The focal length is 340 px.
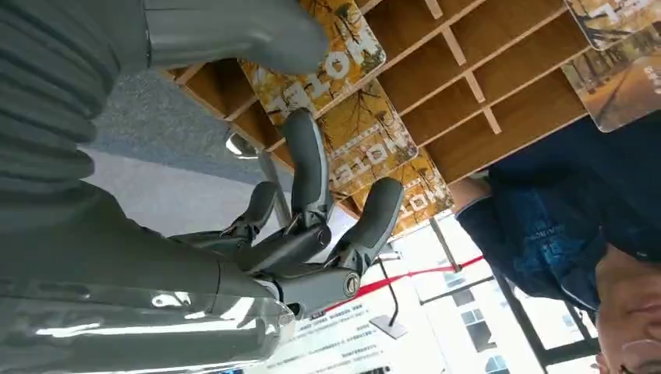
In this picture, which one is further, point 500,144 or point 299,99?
point 500,144

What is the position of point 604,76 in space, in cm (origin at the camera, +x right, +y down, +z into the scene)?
(13.0, -5.4, 15.9)

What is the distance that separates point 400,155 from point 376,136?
0.049ft

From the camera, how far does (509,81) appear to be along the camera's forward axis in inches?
6.31

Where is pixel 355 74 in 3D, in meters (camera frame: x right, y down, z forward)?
(0.009, -0.043, 0.127)

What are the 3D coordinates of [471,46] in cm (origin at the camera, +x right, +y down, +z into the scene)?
(6.2, -6.3, 14.7)

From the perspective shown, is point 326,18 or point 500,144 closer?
point 326,18

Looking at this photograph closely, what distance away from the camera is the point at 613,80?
0.16 m

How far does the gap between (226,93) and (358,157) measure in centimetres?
7.0

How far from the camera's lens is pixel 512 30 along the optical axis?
0.14 m

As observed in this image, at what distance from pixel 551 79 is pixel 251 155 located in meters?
1.74

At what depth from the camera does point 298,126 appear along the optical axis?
0.440 feet

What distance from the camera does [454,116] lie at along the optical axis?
171mm

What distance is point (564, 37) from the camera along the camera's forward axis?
5.95 inches

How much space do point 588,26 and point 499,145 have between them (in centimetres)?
6.8

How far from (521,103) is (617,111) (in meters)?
0.04

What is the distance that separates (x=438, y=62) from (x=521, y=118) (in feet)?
0.20

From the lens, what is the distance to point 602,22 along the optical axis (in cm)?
12.7

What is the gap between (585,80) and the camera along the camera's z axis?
0.532 ft

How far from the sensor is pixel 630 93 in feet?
0.51
